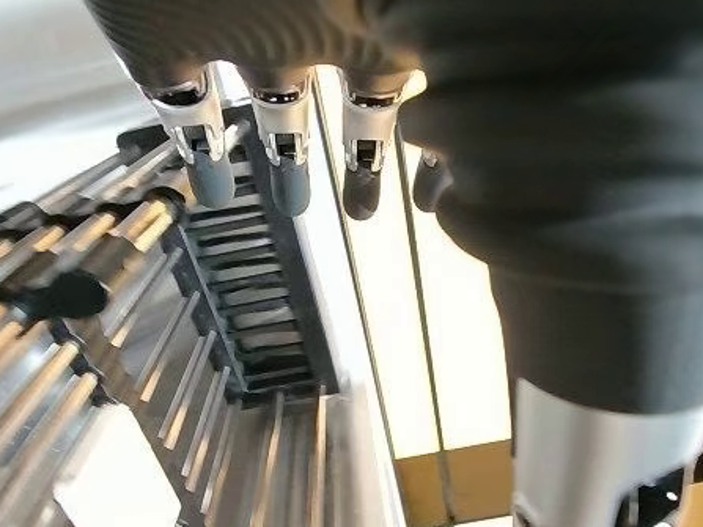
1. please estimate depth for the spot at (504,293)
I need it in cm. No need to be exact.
6 centimeters, roughly.
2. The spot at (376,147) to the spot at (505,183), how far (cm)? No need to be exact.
~11 centimeters
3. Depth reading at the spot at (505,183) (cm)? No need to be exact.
Depth: 6 centimeters.
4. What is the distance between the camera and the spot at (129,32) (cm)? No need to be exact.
9 centimeters, roughly.
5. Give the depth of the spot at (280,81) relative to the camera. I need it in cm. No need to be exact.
It's roughly 14 centimeters from the lens.
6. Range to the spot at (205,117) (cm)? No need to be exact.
14 centimeters.
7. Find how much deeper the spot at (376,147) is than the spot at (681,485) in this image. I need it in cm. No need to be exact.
About 10 centimeters.
